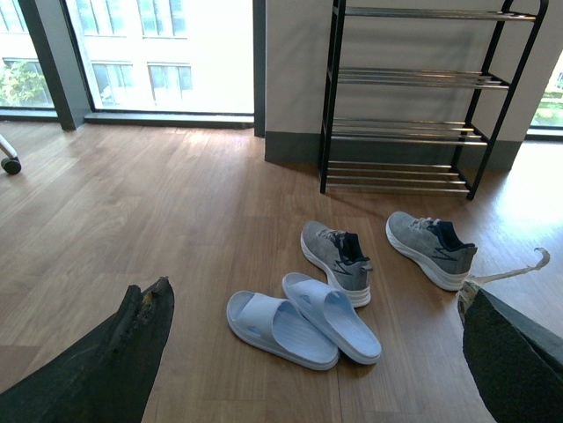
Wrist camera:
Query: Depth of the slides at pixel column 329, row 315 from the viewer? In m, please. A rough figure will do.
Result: 0.67 metres
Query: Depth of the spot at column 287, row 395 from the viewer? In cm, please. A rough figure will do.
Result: 59 centimetres
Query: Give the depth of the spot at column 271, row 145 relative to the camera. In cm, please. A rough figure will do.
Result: 129 centimetres
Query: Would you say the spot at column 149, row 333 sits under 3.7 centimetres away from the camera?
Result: no
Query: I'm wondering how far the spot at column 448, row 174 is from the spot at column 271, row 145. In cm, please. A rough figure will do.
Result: 64 centimetres
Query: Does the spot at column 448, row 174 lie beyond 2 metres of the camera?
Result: no
